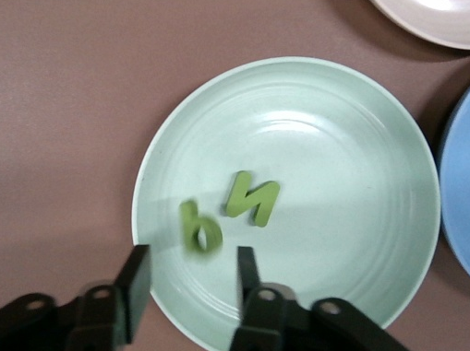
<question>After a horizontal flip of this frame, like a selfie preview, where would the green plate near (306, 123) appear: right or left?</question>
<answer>left</answer>
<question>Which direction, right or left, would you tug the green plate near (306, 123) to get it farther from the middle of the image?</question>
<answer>right</answer>
